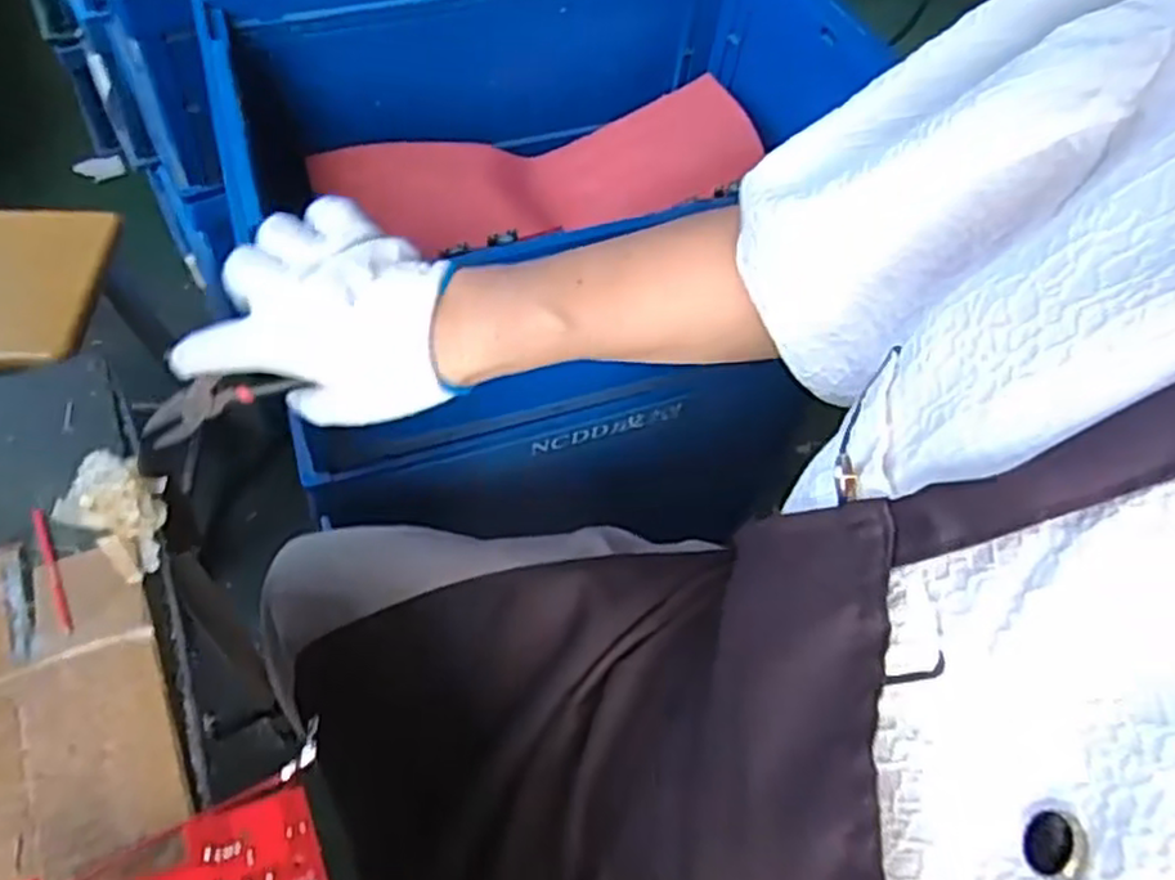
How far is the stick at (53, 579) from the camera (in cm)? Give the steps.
Opposite edges: (35, 509), (68, 633)
Actual size ≈ 5.9 cm
Size in pixels = √((68 - 35)² + (633 - 509)²) = 128 px
Focal length ≈ 850 px
Depth = focal length · actual size / size in pixels = 850 · 5.9 / 128 = 39.2 cm
